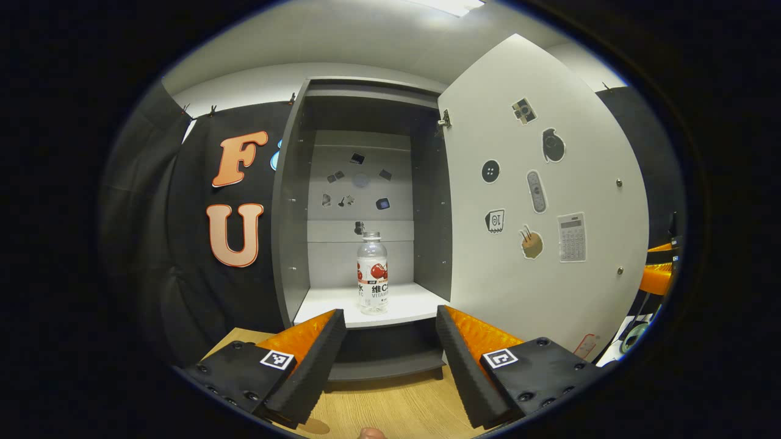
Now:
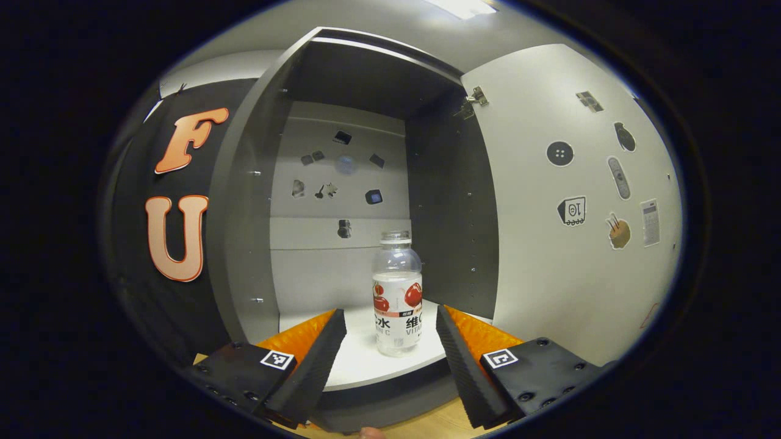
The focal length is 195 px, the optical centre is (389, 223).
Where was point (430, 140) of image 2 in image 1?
[423, 156]
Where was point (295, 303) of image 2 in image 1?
[321, 280]
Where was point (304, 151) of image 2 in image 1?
[329, 172]
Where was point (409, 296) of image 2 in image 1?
[373, 271]
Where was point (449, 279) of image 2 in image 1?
[433, 269]
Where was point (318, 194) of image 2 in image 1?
[340, 203]
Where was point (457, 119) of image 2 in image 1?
[437, 139]
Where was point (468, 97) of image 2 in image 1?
[440, 121]
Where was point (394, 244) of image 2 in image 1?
[370, 240]
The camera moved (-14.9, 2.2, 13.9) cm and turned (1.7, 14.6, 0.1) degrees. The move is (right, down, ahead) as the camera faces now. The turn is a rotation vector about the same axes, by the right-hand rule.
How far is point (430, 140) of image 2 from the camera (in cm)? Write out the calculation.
Same point in image 1: (423, 156)
Lens distortion: too large to triangulate
Depth ≈ 45.9 cm
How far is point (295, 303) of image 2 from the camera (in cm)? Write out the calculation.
Same point in image 1: (321, 280)
Lens distortion: too large to triangulate
Depth ≈ 37.4 cm
